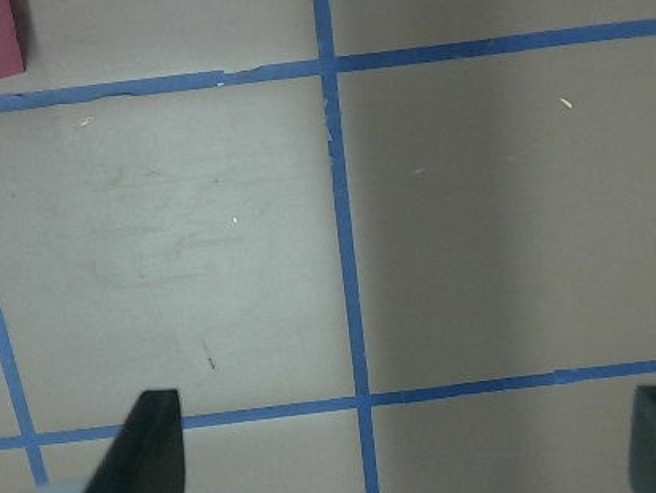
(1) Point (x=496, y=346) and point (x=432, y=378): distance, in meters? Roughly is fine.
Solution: Point (x=496, y=346) and point (x=432, y=378) are 0.05 meters apart.
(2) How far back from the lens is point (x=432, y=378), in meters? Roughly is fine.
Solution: Measured from the camera, point (x=432, y=378) is 0.53 meters away.
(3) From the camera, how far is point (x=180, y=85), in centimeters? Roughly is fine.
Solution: Seen from the camera, point (x=180, y=85) lies at a depth of 46 centimeters.
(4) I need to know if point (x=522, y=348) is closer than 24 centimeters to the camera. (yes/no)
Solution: no
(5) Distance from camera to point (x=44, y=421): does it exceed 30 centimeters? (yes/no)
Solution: yes
